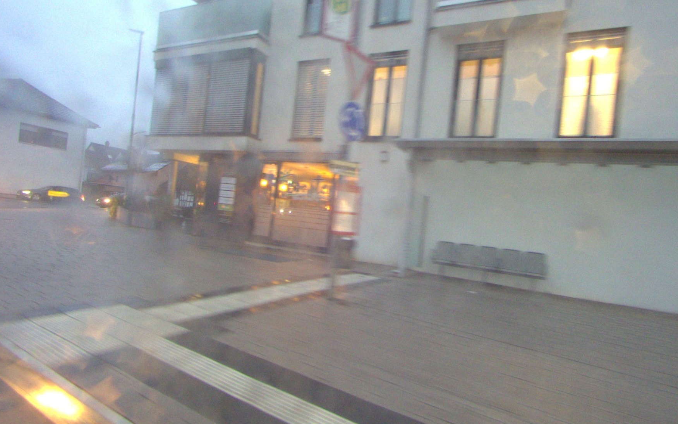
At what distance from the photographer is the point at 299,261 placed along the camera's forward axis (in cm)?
967

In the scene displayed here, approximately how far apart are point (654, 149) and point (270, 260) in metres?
8.07

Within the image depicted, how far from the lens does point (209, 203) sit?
13.7m

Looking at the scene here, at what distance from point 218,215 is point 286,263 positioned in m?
5.26

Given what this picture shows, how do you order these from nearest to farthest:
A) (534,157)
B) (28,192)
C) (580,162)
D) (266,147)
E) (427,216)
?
(580,162)
(534,157)
(427,216)
(266,147)
(28,192)

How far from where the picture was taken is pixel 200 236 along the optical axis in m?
13.9

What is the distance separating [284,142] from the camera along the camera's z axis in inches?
485

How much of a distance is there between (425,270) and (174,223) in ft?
31.5

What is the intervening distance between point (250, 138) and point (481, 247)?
7.66 meters

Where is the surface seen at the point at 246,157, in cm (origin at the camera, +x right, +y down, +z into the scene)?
(-311, -177, 1299)

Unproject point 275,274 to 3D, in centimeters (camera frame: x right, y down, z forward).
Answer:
(-122, 116, 732)

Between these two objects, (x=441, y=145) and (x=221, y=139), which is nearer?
(x=441, y=145)

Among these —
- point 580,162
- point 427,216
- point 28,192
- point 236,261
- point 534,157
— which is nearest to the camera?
point 580,162

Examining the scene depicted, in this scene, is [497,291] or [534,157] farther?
[497,291]

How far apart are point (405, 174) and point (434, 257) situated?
2.27m

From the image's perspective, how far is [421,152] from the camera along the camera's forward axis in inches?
340

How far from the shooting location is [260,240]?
1262 centimetres

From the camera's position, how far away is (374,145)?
1085 cm

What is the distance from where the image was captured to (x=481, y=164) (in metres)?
9.43

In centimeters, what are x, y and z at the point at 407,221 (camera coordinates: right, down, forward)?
(185, 24, 1028)

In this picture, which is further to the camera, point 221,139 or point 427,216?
point 221,139

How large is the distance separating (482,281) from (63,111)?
43.7m

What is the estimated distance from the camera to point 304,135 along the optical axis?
39.5 ft
